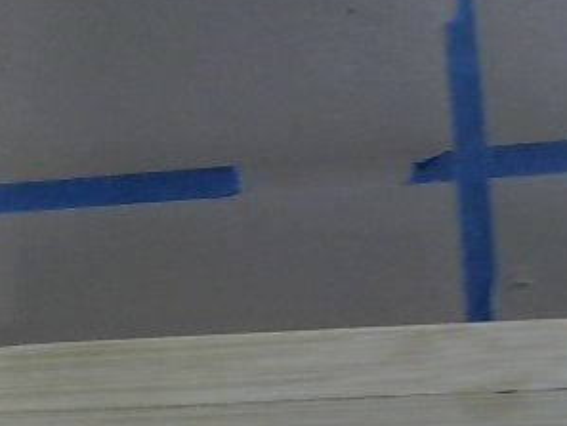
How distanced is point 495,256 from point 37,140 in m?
0.153

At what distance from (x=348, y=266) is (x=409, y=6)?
0.084m

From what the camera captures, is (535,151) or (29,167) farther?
(29,167)

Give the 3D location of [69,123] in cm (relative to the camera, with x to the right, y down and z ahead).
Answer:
(-7.0, -2.9, 29.3)

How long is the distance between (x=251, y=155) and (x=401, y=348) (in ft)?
0.258

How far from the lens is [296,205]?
275 millimetres

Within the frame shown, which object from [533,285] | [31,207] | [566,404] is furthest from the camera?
[31,207]

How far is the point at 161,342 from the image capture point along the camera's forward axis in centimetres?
26.0

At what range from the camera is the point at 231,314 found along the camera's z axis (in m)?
0.273

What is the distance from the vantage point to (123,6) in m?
0.296

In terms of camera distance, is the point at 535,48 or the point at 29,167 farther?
the point at 29,167

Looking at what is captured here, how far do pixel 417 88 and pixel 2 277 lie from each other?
0.146 meters

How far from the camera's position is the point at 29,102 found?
0.972ft

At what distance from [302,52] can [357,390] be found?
0.356ft

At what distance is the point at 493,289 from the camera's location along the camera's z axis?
261mm

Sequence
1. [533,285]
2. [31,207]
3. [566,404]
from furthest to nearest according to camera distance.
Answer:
[31,207] → [533,285] → [566,404]

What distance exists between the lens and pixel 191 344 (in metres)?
0.258

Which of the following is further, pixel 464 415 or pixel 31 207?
pixel 31 207

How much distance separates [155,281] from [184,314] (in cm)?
1.4

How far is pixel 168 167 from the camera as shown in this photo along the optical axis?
0.933 ft

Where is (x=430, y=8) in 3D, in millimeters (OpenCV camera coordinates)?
(46, -64, 278)

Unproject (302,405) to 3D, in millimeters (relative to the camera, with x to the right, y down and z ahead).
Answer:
(5, 55, 249)

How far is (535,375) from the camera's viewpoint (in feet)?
0.787
